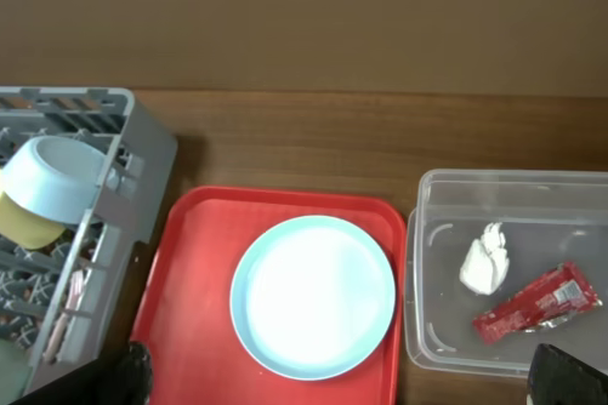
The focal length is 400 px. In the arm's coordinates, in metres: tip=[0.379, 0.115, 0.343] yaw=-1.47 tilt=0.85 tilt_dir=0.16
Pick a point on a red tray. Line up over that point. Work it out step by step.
Red tray: pixel (220, 395)
Going straight down, the gripper lands at: (362, 385)
Offset right in the image: about -0.154 m
Offset up in the image: about -0.012 m
Image right, in the arm's axes = (cos(yaw), sin(yaw)) = (cos(-1.47), sin(-1.47)) = (0.101, -0.995)
Image up, in the arm's axes = (-sin(yaw), cos(yaw)) = (0.995, 0.101)
Move = offset right * image right + offset up * image up = -0.154 * (0.101, -0.995) + (-0.012) * (0.995, 0.101) = (-0.027, 0.152) m
Goal = tip + move = (0.379, 0.115) + (-0.027, 0.152) = (0.352, 0.267) m
Length of the move = sqrt((-0.027)^2 + 0.152^2) = 0.154 m
Lined up to begin with (within 0.02 m)? 0.154 >= 0.02, so no
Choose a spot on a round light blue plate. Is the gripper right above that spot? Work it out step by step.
Round light blue plate: pixel (312, 289)
Going straight down, the gripper lands at: (362, 385)
Offset right in the image: about -0.057 m
Offset up in the image: about 0.103 m
Image right, in the arm's axes = (cos(yaw), sin(yaw)) = (cos(-1.47), sin(-1.47)) = (0.101, -0.995)
Image up, in the arm's axes = (-sin(yaw), cos(yaw)) = (0.995, 0.101)
Move = offset right * image right + offset up * image up = -0.057 * (0.101, -0.995) + 0.103 * (0.995, 0.101) = (0.097, 0.067) m
Goal = tip + move = (0.379, 0.115) + (0.097, 0.067) = (0.476, 0.182) m
Length of the move = sqrt(0.097^2 + 0.067^2) = 0.118 m
Lined up (within 0.02 m)? 0.118 >= 0.02, so no
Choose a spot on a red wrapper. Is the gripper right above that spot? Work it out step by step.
Red wrapper: pixel (560, 295)
Going straight down, the gripper lands at: (362, 385)
Offset right in the image: about 0.210 m
Offset up in the image: about 0.088 m
Image right, in the arm's axes = (cos(yaw), sin(yaw)) = (cos(-1.47), sin(-1.47)) = (0.101, -0.995)
Image up, in the arm's axes = (-sin(yaw), cos(yaw)) = (0.995, 0.101)
Move = offset right * image right + offset up * image up = 0.210 * (0.101, -0.995) + 0.088 * (0.995, 0.101) = (0.109, -0.200) m
Goal = tip + move = (0.379, 0.115) + (0.109, -0.200) = (0.488, -0.085) m
Length of the move = sqrt(0.109^2 + (-0.200)^2) = 0.228 m
Lined up (within 0.02 m)? 0.228 >= 0.02, so no
